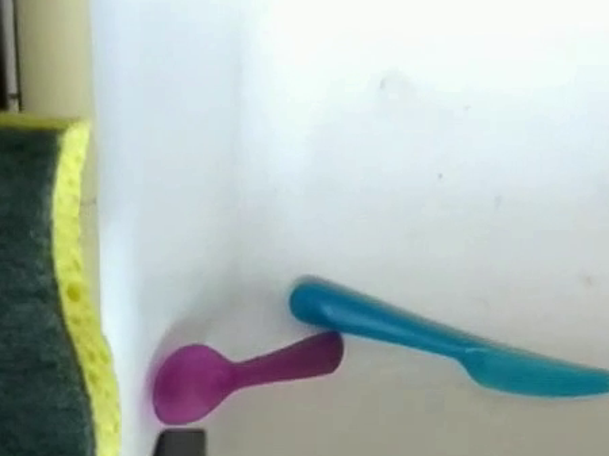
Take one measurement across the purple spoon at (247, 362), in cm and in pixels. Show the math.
Actual size ≈ 10.1 cm
Edge pixels: (154, 396), (335, 331)
Apparent size = √((335 - 154)² + (396 - 331)²) = 192 px
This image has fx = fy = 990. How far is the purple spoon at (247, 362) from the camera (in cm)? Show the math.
Depth = focal length · actual size / apparent size = 990 · 10.1 / 192 = 52.1 cm
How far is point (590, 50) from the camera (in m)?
0.457
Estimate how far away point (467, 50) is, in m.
0.460
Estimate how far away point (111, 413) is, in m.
0.275
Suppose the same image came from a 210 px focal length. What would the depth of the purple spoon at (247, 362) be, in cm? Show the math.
Depth = focal length · actual size / apparent size = 210 · 10.1 / 192 = 11.0 cm
